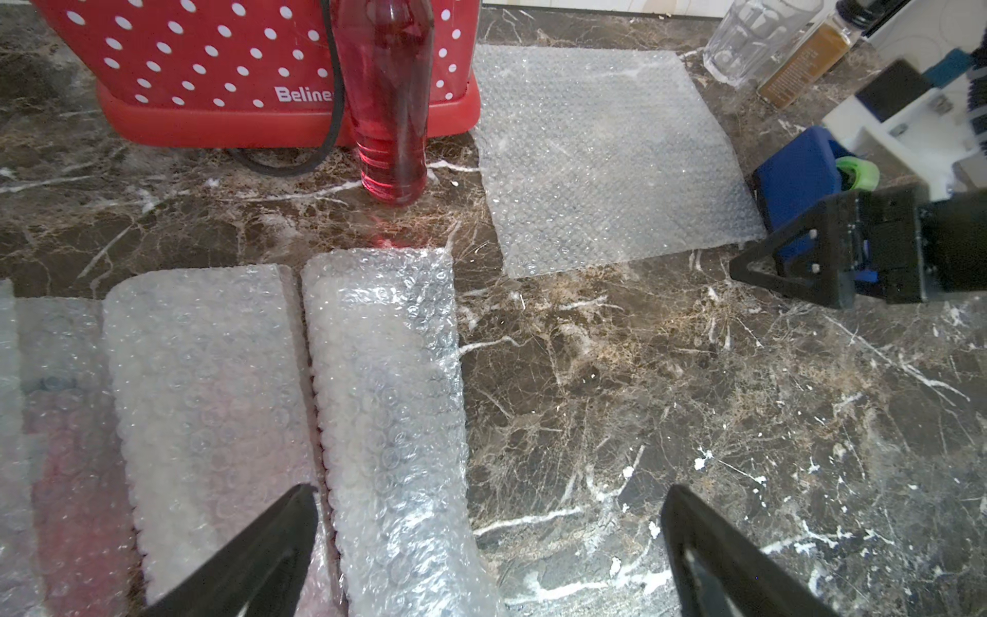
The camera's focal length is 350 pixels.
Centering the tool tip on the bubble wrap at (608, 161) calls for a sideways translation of 12.4 cm to the right.
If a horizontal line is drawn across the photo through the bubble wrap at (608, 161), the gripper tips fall below it.
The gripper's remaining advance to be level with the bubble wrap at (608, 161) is 32.4 cm.
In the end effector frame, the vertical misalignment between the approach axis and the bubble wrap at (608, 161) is 5.3 cm up.
